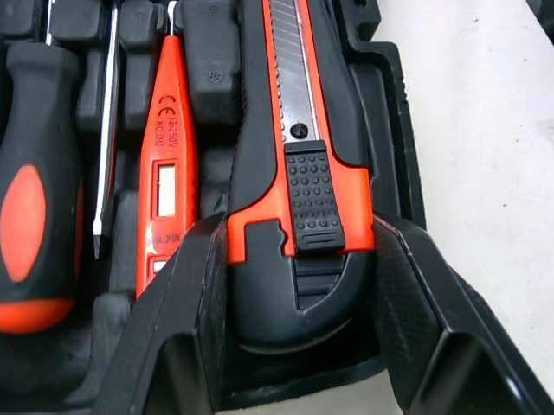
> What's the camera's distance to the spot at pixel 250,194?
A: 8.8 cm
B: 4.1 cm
A
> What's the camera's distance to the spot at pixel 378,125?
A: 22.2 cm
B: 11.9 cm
B
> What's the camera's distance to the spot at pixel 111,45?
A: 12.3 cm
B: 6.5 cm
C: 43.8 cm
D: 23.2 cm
A
